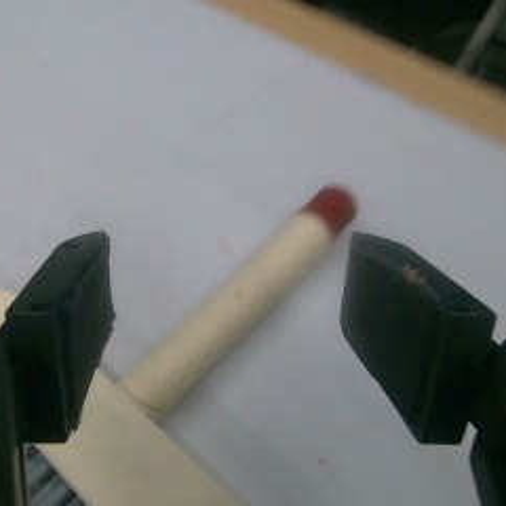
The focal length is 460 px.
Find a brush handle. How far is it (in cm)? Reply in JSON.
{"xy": [237, 306], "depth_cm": 19.7}
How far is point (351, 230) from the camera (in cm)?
23.7
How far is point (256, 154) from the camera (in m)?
0.267
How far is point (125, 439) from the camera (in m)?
0.147
